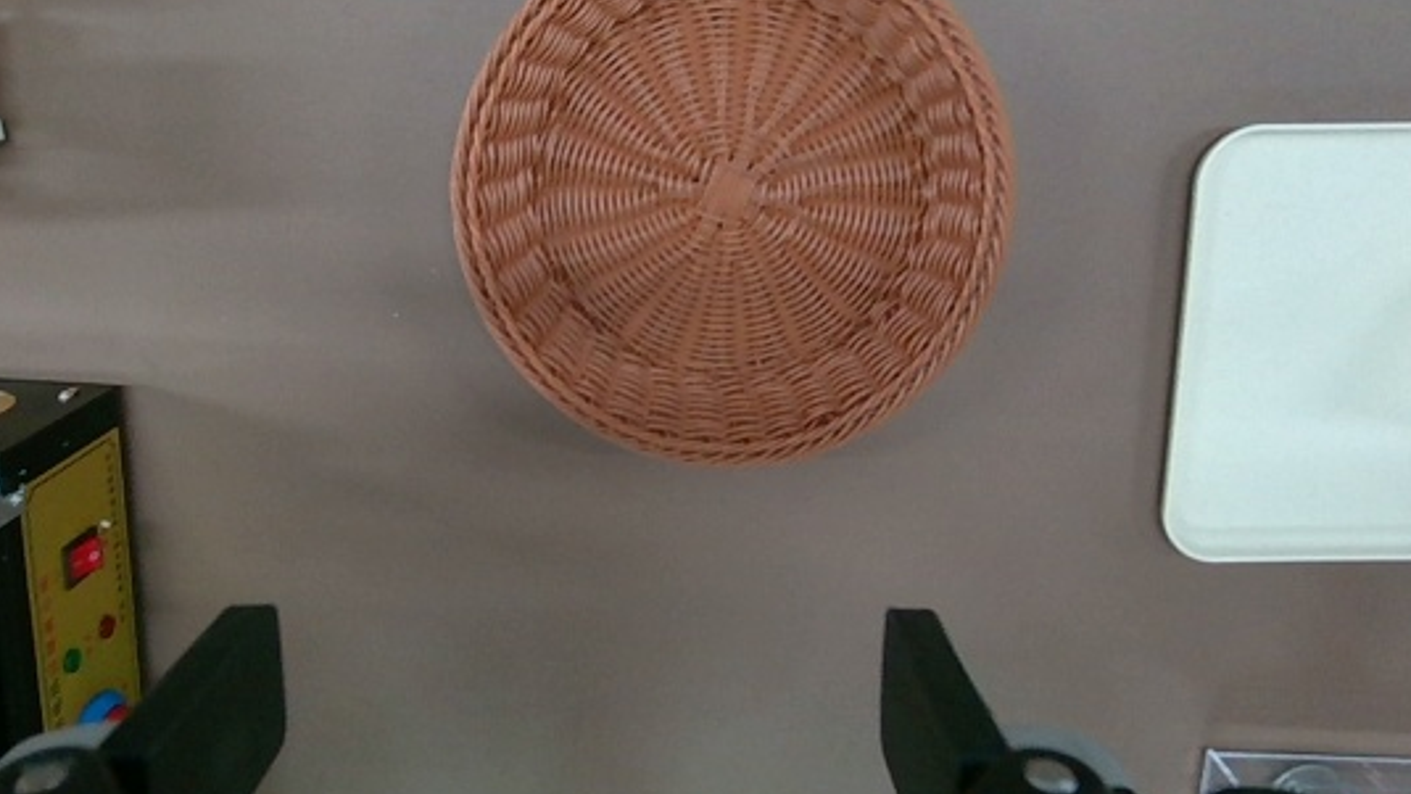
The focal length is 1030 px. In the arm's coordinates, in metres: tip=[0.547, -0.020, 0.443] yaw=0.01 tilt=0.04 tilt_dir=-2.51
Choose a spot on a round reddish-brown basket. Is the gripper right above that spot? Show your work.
Round reddish-brown basket: at (731, 156)
Spot straight below the gripper: (667, 244)
Offset right in the image: about 0.036 m
Offset up in the image: about 0.049 m
Image right, in the arm's axes = (cos(yaw), sin(yaw)) = (cos(0.01), sin(0.01)) = (1.000, 0.010)
Image up, in the arm's axes = (-sin(yaw), cos(yaw)) = (-0.010, 1.000)
Move = offset right * image right + offset up * image up = 0.036 * (1.000, 0.010) + 0.049 * (-0.010, 1.000) = (0.036, 0.049) m
Goal = tip + move = (0.547, -0.020) + (0.036, 0.049) = (0.583, 0.029) m
Length of the move = sqrt(0.036^2 + 0.049^2) = 0.061 m
Lined up (within 0.02 m)? 0.061 >= 0.02, so no
